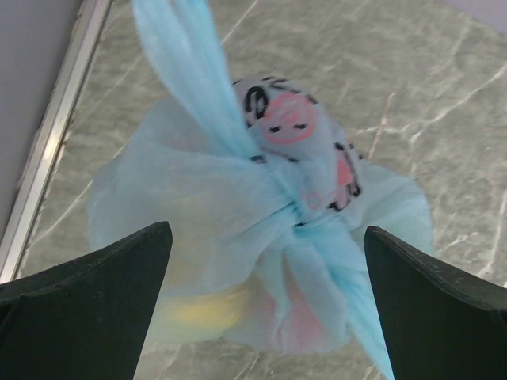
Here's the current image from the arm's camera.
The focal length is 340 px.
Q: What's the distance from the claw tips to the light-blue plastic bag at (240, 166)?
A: 5.0 centimetres.
